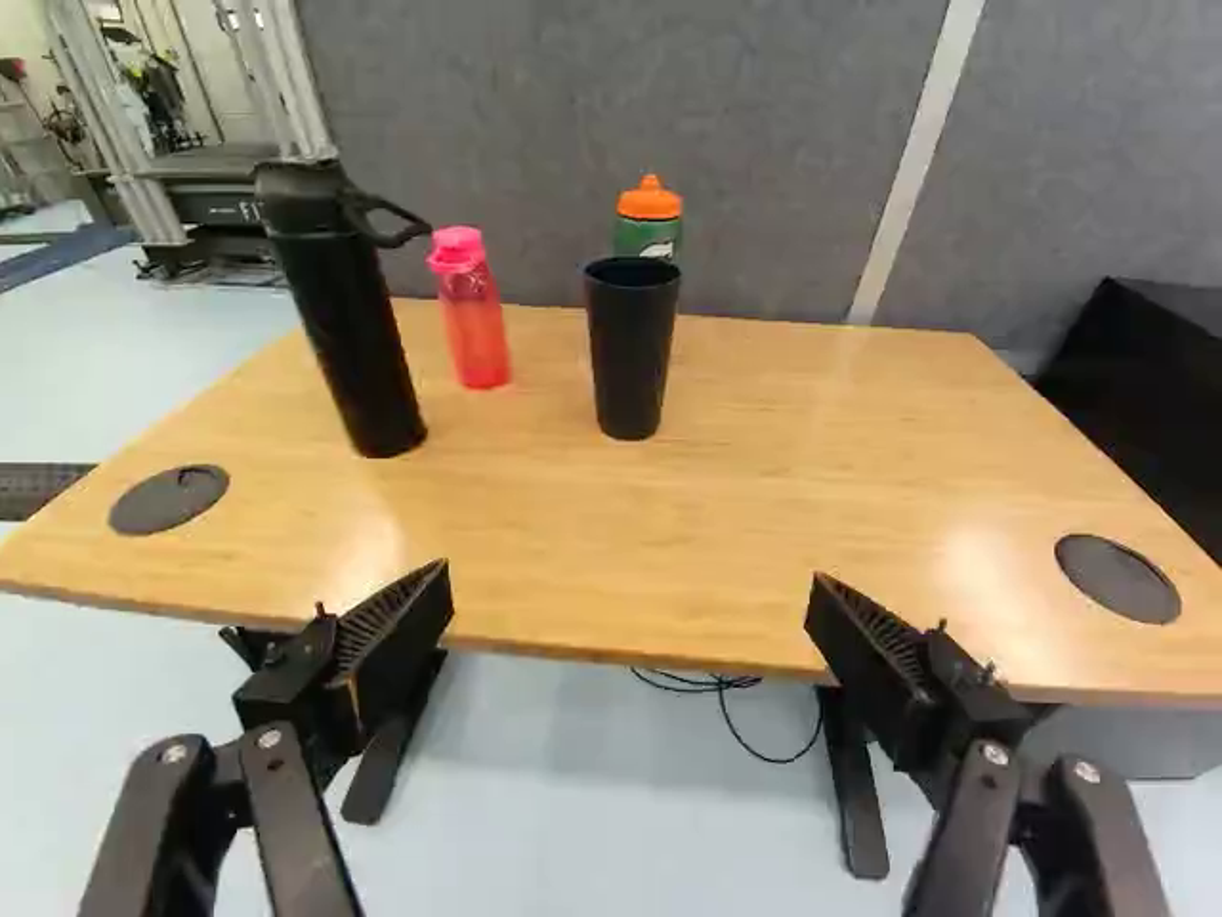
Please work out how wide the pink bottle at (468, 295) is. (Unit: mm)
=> Approximately 64 mm
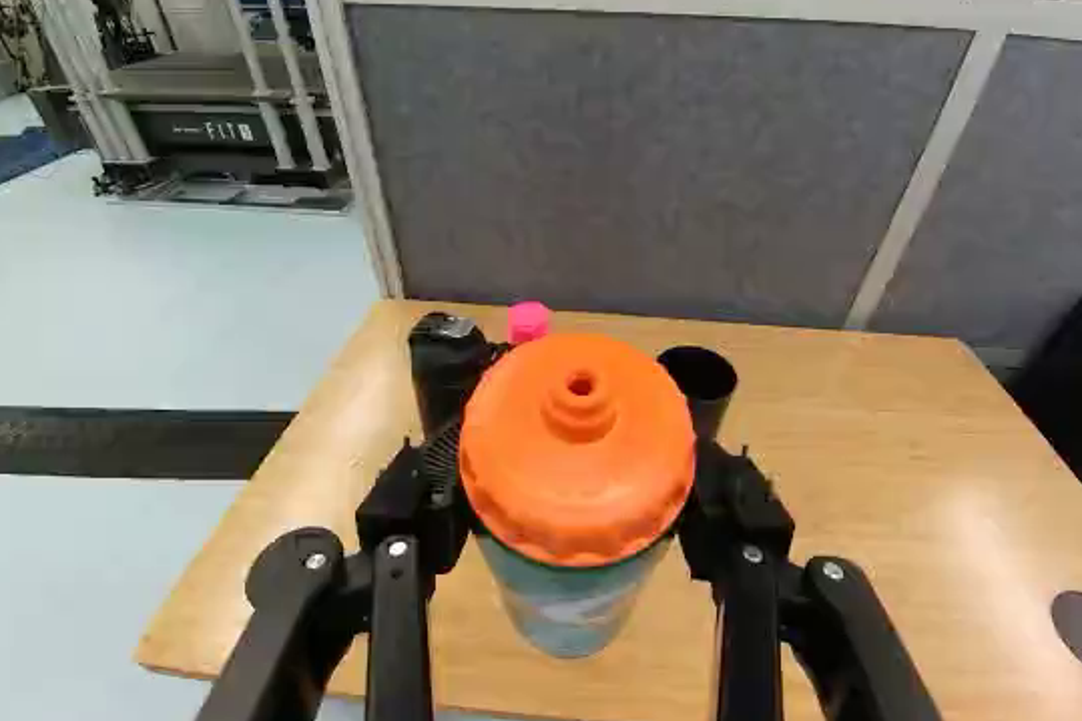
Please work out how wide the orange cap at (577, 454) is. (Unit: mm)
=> Approximately 64 mm
